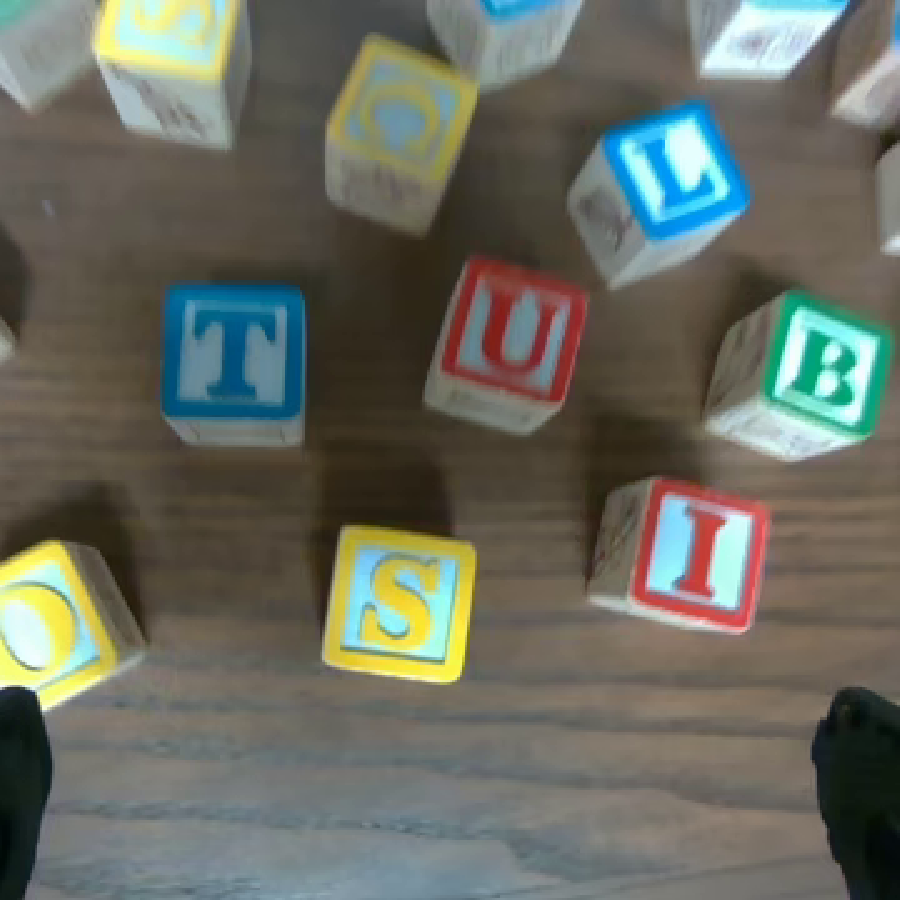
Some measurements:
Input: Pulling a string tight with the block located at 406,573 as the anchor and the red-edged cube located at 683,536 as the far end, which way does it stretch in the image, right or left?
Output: Right.
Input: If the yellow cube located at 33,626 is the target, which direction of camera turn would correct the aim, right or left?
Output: Left.
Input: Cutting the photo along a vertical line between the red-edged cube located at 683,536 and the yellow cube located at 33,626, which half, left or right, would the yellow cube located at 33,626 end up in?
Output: Left.
